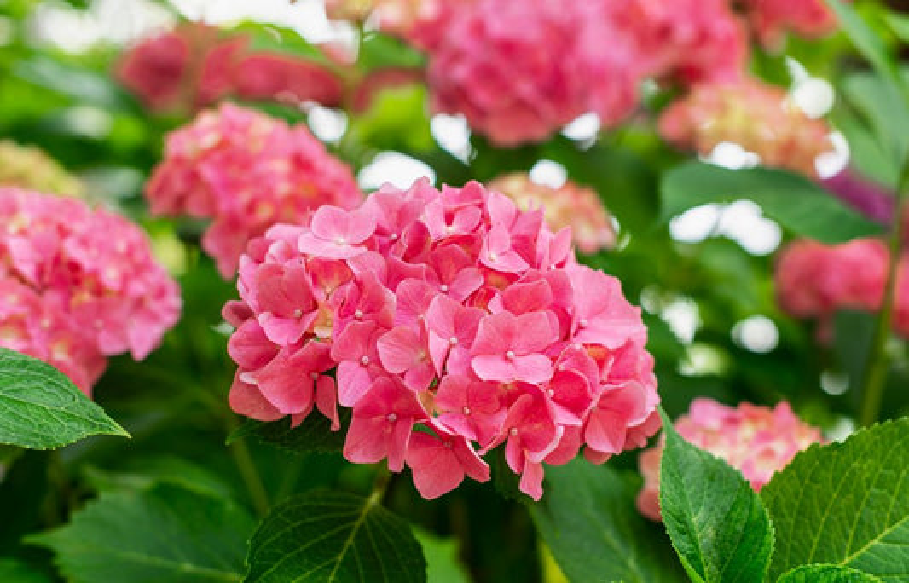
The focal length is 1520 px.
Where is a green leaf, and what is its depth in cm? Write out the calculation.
Position in the image: (768, 196)
Edges: (664, 176), (880, 227)
Apparent size = √((880 − 664)² + (227 − 176)²) = 222 px
Real size ≈ 11.0 cm
Distance = focal length × real size / apparent size = 1520 × 11.0 / 222 = 75.3 cm
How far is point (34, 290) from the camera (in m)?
0.619
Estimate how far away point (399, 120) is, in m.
0.998
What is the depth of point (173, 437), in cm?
82.7
